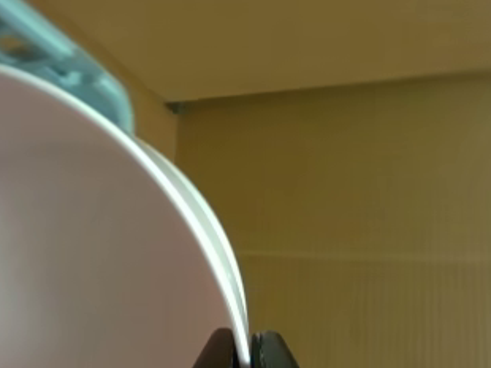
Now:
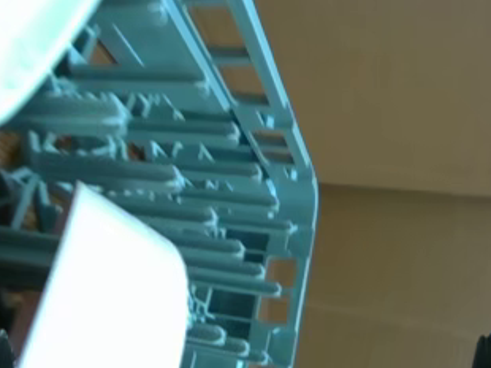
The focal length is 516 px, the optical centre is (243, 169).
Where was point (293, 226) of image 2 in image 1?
hidden
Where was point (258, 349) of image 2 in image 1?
hidden
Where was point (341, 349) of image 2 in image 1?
[257, 300]
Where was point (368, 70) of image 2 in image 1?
out of view
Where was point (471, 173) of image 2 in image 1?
[378, 46]
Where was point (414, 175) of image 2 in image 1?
[308, 63]
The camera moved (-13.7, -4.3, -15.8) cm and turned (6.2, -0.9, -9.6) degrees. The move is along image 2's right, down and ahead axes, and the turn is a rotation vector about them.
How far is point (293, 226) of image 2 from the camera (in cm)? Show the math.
In image 1: hidden, so can't triangulate
Estimated depth ~ 47.5 cm
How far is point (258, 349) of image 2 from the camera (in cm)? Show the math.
In image 1: hidden, so can't triangulate
Estimated depth ~ 43.8 cm
